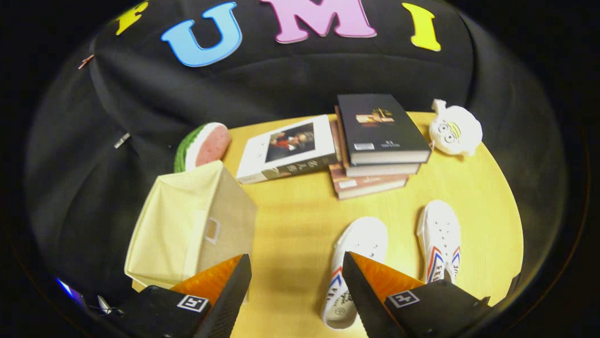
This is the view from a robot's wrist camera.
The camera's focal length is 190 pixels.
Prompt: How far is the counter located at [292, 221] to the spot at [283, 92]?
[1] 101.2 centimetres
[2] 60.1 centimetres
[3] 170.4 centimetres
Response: 2

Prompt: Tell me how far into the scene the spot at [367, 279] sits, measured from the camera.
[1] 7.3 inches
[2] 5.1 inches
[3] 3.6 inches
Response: 3

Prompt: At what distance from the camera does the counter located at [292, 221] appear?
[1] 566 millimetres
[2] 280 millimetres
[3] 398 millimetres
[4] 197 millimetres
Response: 3

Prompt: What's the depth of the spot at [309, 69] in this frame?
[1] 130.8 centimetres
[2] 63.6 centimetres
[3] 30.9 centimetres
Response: 2

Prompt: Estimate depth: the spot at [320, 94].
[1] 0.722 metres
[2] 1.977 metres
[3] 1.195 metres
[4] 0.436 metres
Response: 1

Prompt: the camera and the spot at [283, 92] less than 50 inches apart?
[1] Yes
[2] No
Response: 1

